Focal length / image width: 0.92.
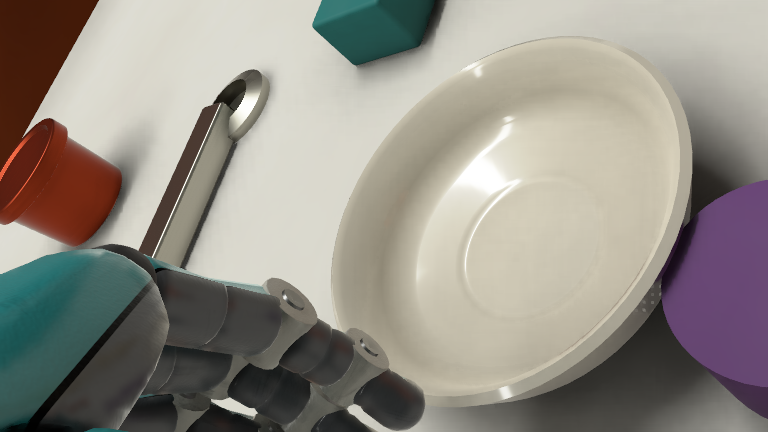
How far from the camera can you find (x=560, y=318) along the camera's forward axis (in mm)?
168

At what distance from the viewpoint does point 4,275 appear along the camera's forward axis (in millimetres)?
76

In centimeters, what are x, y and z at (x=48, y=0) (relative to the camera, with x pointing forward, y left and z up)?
(103.4, 49.0, 31.5)

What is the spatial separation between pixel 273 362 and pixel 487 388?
54mm

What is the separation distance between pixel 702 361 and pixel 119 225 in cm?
33.0

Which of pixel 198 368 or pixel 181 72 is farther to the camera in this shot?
pixel 181 72

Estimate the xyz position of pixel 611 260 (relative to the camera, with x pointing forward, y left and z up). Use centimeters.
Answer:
(16.7, -5.4, -1.0)

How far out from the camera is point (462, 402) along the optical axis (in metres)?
0.148

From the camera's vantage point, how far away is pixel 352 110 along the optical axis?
28.9 centimetres

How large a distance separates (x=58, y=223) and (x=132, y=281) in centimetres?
34.5

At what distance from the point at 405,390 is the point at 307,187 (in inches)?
6.79

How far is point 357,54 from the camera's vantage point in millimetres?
294

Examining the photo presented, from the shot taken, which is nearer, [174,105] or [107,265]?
[107,265]

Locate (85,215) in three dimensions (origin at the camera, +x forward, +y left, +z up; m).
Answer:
(0.394, 0.166, 0.000)

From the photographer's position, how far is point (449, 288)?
0.196 metres

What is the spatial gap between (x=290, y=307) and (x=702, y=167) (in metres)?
0.115

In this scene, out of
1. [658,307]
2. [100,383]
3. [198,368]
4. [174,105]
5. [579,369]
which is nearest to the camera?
[100,383]

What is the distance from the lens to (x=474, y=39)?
25.8 cm

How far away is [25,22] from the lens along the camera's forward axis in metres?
1.008

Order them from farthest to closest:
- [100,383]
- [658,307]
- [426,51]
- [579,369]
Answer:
1. [426,51]
2. [658,307]
3. [579,369]
4. [100,383]

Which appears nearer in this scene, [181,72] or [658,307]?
[658,307]

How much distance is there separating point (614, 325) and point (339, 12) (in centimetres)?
18.3

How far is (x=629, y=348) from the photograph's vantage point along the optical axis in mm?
163
